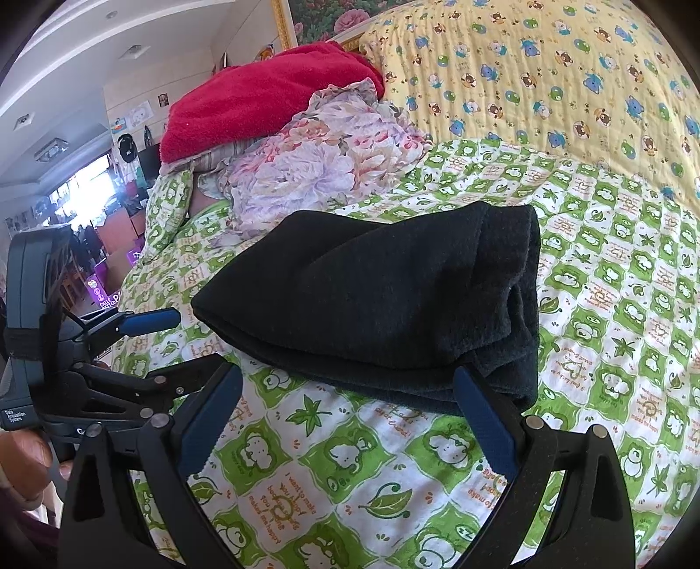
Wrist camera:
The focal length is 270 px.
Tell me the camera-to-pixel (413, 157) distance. 45.4 centimeters
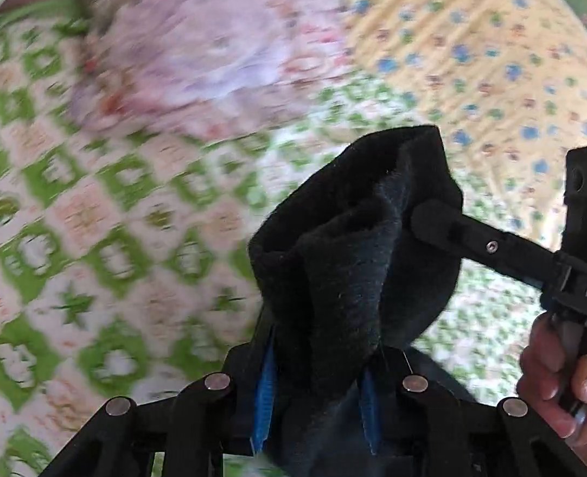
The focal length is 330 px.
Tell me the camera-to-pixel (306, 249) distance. 8.7 centimeters
